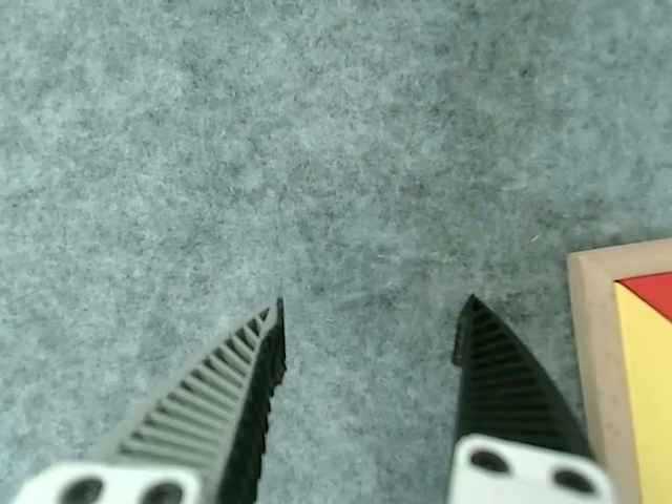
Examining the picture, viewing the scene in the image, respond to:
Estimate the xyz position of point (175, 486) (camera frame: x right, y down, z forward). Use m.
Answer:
(-0.023, 0.034, 0.069)

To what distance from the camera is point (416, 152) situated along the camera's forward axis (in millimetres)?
153

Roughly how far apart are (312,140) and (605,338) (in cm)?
11.0

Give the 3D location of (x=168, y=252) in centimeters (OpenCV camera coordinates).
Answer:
(-5.2, 0.0, 15.0)

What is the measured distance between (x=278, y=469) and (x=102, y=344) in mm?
69

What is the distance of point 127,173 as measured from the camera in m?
0.15

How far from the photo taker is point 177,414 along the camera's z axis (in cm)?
8.6

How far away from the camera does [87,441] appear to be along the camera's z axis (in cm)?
15.2

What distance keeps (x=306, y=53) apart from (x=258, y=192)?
47 millimetres

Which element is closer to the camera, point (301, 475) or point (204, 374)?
point (204, 374)

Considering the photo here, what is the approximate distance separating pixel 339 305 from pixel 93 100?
101 millimetres

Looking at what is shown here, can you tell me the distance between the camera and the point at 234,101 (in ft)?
0.49

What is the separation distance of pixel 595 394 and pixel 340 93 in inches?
4.89

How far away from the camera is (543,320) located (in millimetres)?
155

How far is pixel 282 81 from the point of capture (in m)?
0.15

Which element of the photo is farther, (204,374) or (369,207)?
(369,207)

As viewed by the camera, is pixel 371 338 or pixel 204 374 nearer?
pixel 204 374

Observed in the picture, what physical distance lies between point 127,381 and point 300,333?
0.06 metres

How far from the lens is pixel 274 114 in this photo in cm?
15.1

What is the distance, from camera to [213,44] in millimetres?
150

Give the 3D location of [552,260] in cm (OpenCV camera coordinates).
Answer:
(7.1, 0.3, 15.5)
